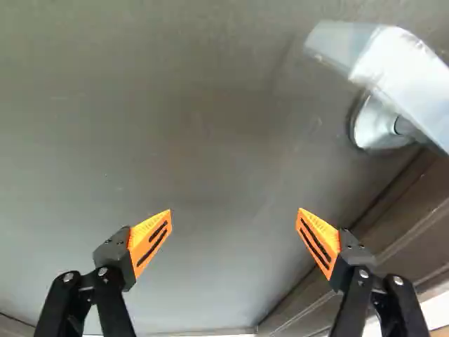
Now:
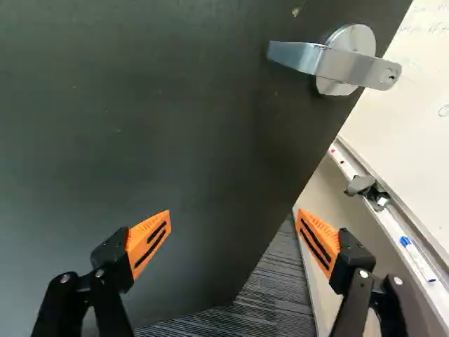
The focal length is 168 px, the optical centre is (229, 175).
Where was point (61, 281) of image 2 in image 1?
on the gripper
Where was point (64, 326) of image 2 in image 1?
on the gripper
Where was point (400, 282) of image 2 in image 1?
on the gripper
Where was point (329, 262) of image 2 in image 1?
on the gripper
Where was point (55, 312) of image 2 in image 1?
on the gripper
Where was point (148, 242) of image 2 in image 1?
on the gripper
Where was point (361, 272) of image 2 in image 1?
on the gripper
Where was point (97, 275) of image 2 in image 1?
on the gripper
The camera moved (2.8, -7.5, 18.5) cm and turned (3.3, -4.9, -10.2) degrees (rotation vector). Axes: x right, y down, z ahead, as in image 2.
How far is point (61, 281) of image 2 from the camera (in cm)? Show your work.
Same point in image 1: it moves with the camera, so can't triangulate
Estimated depth ~ 9.7 cm
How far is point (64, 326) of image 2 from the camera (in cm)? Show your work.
Same point in image 1: it moves with the camera, so can't triangulate
Estimated depth ~ 8.0 cm
